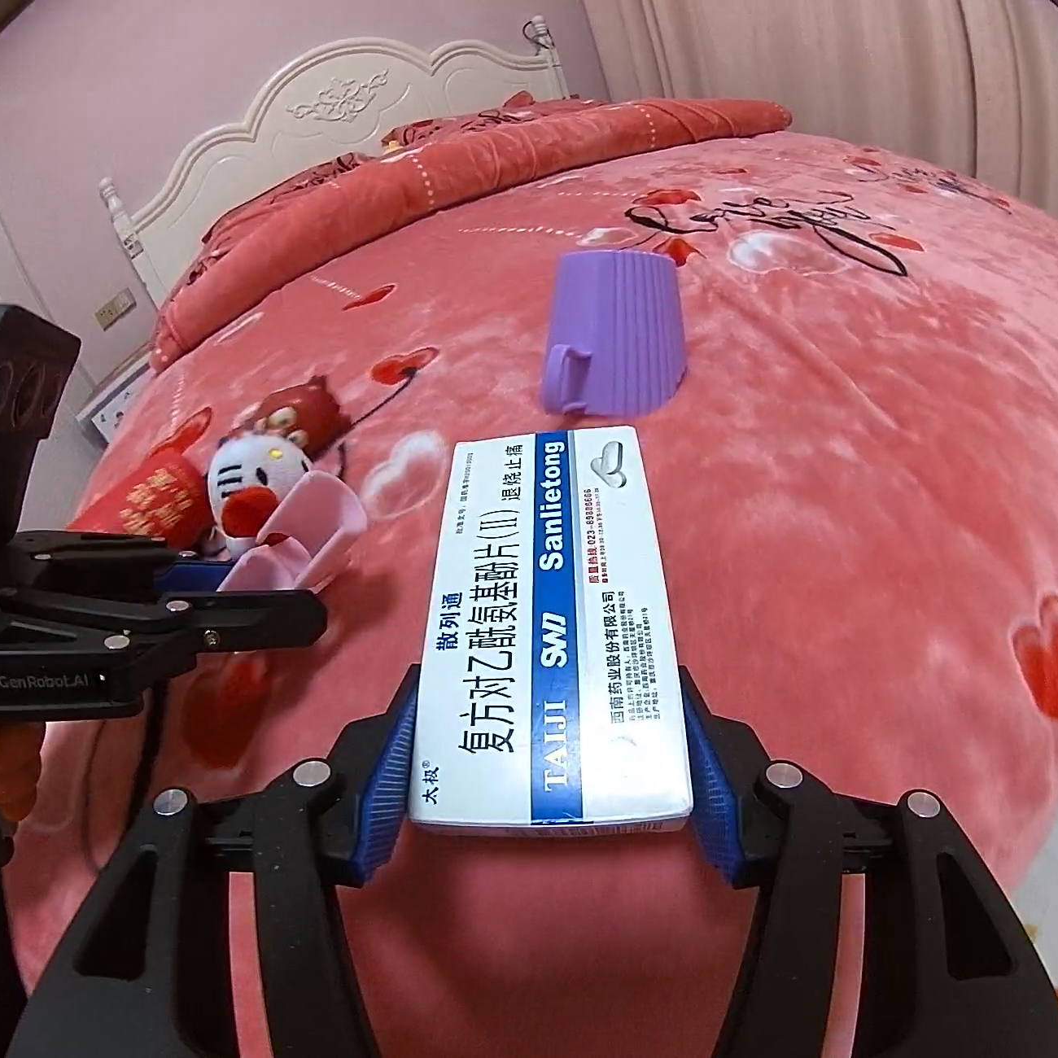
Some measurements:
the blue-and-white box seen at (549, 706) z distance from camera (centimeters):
9.8
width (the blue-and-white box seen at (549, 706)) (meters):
0.055
